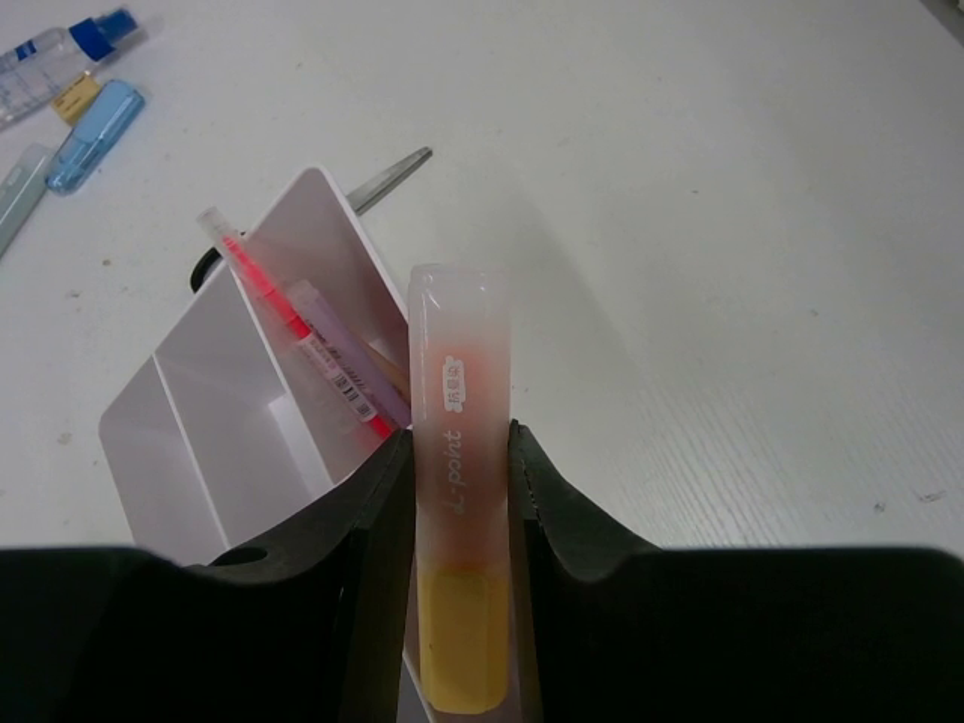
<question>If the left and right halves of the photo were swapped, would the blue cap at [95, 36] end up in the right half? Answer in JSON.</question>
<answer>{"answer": "yes"}</answer>
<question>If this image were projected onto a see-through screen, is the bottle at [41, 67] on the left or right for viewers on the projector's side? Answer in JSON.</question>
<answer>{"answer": "left"}</answer>
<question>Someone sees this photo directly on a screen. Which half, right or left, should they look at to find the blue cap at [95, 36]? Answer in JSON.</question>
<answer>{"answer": "left"}</answer>
